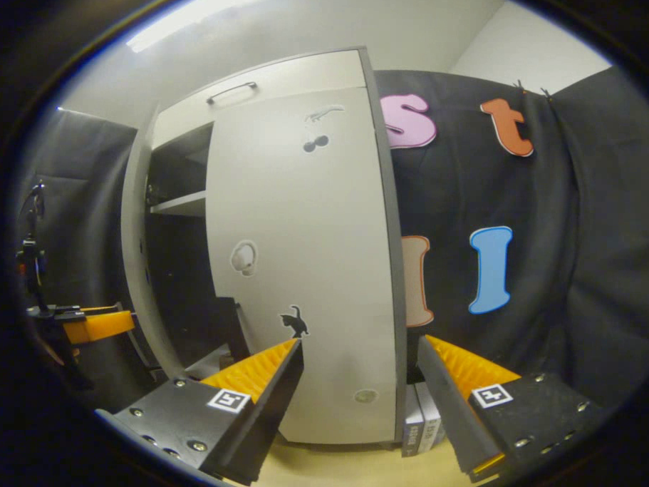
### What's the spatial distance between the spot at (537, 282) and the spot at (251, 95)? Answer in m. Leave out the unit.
0.941

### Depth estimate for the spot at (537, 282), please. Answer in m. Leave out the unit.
0.483

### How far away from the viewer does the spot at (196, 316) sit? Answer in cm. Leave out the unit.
50.7

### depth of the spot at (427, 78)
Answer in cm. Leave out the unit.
52.8

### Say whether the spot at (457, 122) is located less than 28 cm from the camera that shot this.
nope

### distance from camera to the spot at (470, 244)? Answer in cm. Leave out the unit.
54.1

